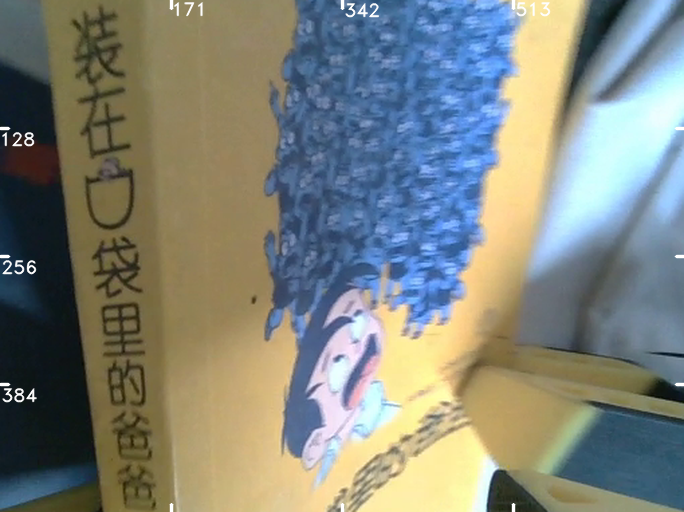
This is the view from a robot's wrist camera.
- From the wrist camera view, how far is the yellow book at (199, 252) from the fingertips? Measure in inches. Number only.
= 2.1
